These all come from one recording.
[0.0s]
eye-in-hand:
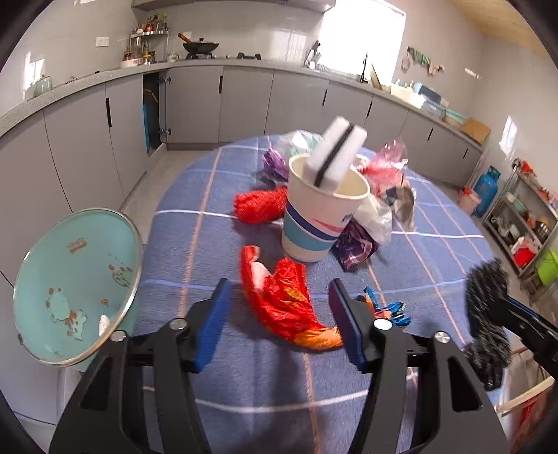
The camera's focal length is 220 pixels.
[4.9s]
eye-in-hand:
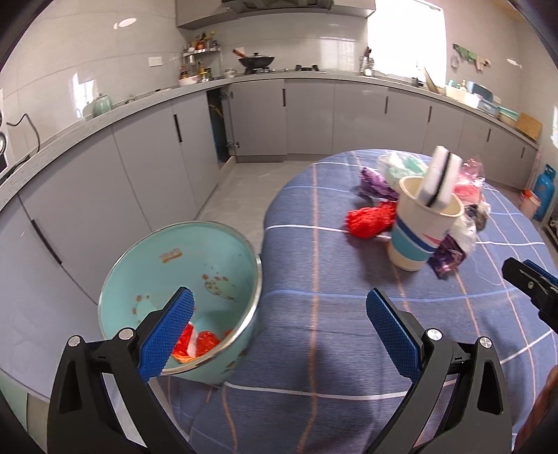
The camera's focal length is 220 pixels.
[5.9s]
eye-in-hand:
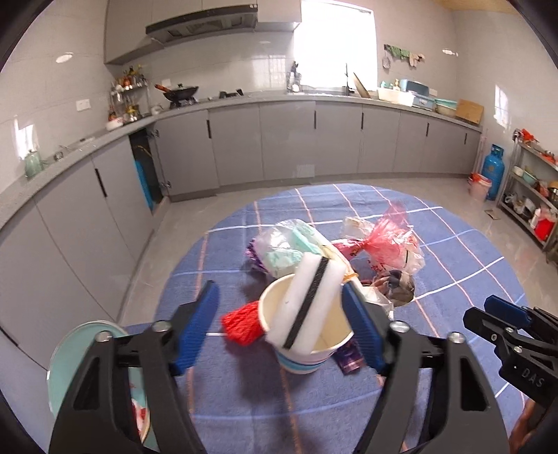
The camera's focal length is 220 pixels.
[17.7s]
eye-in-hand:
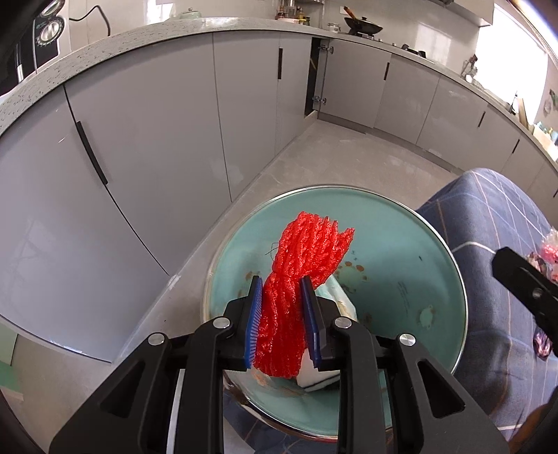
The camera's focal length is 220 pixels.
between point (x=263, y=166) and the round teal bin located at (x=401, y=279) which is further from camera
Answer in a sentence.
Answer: Depth comparison of point (x=263, y=166) and the round teal bin located at (x=401, y=279): the farther is point (x=263, y=166).
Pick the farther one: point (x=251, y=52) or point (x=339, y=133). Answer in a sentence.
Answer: In terms of distance to the camera, between point (x=251, y=52) and point (x=339, y=133) the larger belongs to point (x=339, y=133).
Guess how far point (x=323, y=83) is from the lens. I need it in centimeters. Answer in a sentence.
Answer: The z-distance from the camera to point (x=323, y=83) is 135 cm.
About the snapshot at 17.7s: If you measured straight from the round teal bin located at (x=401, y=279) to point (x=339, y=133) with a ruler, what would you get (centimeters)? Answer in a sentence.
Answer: A string stretched from the round teal bin located at (x=401, y=279) to point (x=339, y=133) would measure 151 cm.
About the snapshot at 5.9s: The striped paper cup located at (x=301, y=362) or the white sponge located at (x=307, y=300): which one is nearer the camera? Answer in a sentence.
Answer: When the striped paper cup located at (x=301, y=362) and the white sponge located at (x=307, y=300) are compared by distance to the camera, the closer is the white sponge.
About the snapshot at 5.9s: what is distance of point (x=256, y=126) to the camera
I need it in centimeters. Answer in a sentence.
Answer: Point (x=256, y=126) lies at roughly 147 cm from the camera.
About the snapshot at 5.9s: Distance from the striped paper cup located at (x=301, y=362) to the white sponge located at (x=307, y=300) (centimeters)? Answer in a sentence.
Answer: The Euclidean distance from the white sponge located at (x=307, y=300) to the striped paper cup located at (x=301, y=362) measures 6 cm.
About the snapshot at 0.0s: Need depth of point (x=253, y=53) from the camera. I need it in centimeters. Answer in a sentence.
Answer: The depth of point (x=253, y=53) is 152 cm.
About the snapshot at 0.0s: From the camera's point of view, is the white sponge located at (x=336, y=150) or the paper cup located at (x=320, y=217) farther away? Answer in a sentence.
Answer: Of the pair the paper cup located at (x=320, y=217) and the white sponge located at (x=336, y=150), the one farther out is the paper cup.
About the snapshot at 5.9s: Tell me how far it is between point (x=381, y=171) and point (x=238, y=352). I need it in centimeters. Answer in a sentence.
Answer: The distance from point (x=381, y=171) to point (x=238, y=352) is 209 cm.
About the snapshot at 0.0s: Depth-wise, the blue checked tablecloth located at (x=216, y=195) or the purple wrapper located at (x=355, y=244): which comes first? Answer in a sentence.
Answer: Of the blue checked tablecloth located at (x=216, y=195) and the purple wrapper located at (x=355, y=244), the camera is closer to the purple wrapper.
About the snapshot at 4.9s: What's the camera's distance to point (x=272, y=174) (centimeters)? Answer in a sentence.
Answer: The z-distance from the camera to point (x=272, y=174) is 165 cm.
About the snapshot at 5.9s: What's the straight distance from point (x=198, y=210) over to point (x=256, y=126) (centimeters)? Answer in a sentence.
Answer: distance from point (x=198, y=210) to point (x=256, y=126) is roughly 78 cm
